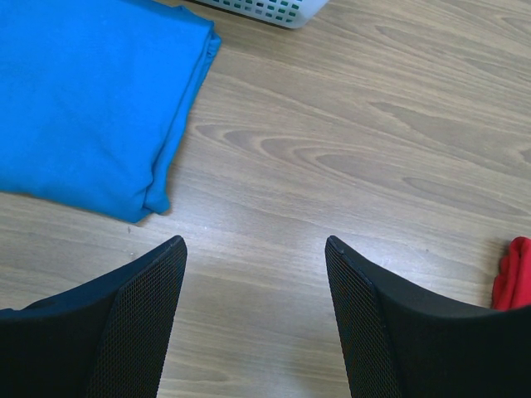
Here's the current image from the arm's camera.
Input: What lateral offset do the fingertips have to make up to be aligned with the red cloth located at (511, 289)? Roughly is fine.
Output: right by 24 cm
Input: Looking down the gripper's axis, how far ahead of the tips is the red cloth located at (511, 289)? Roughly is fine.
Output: approx. 5 cm
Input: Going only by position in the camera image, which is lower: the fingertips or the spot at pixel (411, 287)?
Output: the spot at pixel (411, 287)
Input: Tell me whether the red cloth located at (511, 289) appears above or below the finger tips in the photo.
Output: below
